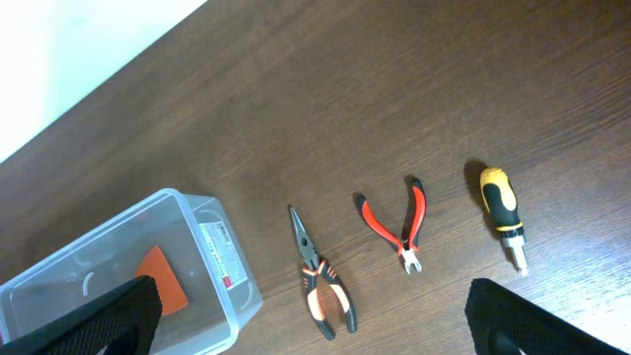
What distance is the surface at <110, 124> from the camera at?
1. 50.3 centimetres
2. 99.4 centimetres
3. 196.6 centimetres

1.

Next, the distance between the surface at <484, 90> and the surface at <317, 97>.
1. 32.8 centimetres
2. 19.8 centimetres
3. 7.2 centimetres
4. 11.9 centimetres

2.

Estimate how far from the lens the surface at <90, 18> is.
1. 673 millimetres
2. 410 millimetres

2.

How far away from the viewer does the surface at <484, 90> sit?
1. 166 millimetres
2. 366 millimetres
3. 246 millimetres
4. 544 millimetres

2.

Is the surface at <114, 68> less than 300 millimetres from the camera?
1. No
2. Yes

1.

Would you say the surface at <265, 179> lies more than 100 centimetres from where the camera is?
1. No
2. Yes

1.

